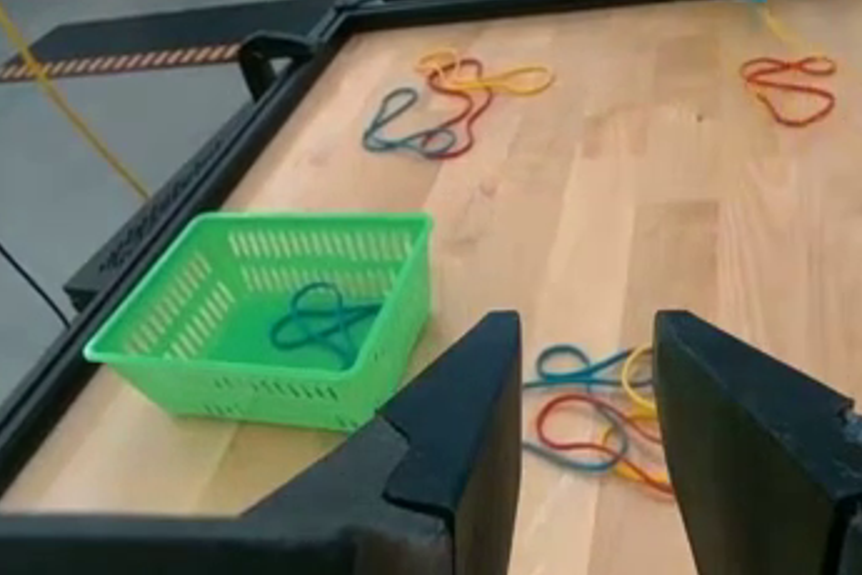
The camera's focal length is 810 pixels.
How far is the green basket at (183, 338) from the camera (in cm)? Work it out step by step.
True span ≈ 15.9 cm
Opposite edges: (111, 317), (424, 323)
Span in the image = √((424 - 111)² + (323 - 317)²) = 313 px
Distance = focal length · true span / span in the image = 810 · 15.9 / 313 = 41.1 cm
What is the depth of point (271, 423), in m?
0.407
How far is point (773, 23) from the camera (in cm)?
63.4
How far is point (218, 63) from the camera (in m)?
2.918
